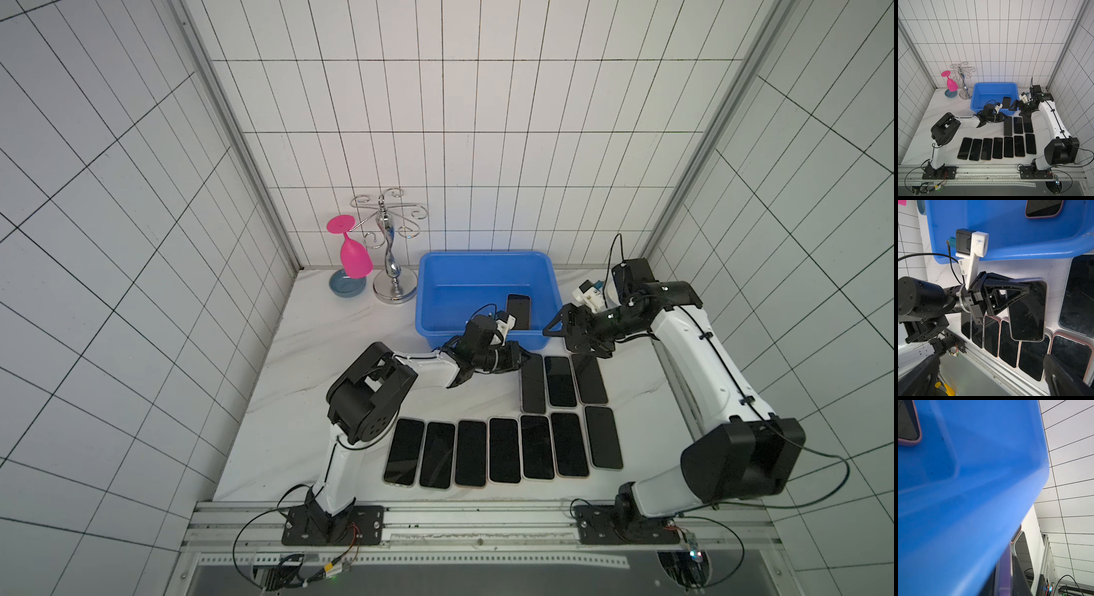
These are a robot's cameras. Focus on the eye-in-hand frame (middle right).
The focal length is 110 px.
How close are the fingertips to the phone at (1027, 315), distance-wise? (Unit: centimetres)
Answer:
18.2 cm
